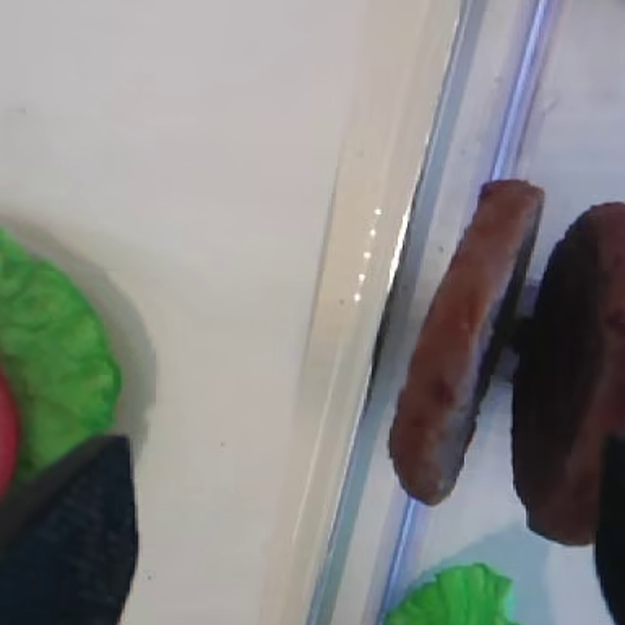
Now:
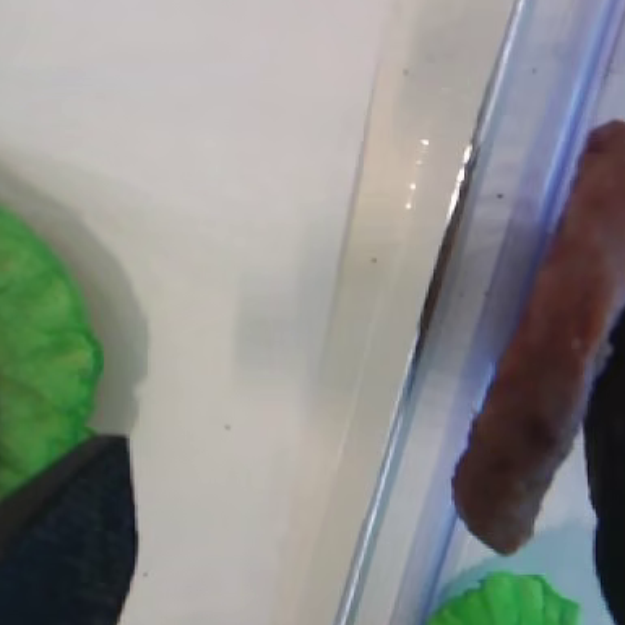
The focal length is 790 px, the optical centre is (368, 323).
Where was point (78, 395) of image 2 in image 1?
[101, 409]
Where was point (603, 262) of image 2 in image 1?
[484, 269]
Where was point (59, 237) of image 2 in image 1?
[88, 288]
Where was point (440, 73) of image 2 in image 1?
[388, 155]
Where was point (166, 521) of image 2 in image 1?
[169, 530]
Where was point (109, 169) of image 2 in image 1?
[129, 233]
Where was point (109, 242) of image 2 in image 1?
[128, 291]
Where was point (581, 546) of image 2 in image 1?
[525, 547]
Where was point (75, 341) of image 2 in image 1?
[99, 367]
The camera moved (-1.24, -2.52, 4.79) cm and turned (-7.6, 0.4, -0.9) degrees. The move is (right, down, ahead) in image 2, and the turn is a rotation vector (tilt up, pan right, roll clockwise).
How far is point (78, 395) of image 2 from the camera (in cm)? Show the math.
Match in image 1: (101, 409)
Lens distortion: small
Without the rotation = (101, 409) rotated by (7.6, -0.4, 0.9) degrees = (96, 300)
Parallax in y = 300 − 395 = -95 px
Pixels from centre = 300 − 323 = -23 px
Depth = (focal length × move down − pixels from centre × move ahead) / parallax = (790 × (-2.52) − (-23) × 4.79) / (-95) = (-1990.8 − (-110.17)) / (-95) = -1880.63 / (-95) = 19.8 cm
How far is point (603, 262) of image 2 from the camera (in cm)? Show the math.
Match in image 1: (484, 269)
Lens distortion: small
Without the rotation = (484, 269) rotated by (7.6, -0.4, 0.9) degrees = (482, 164)
Parallax in x = 482 − 603 = -121 px
Pixels from centre = 482 − 368 = 114 px
Depth = (focal length × move right − pixels from centre × move ahead) / parallax = (790 × (-1.24) − 114 × 4.79) / (-121) = (-979.6 − 546.06) / (-121) = -1525.66 / (-121) = 12.6 cm
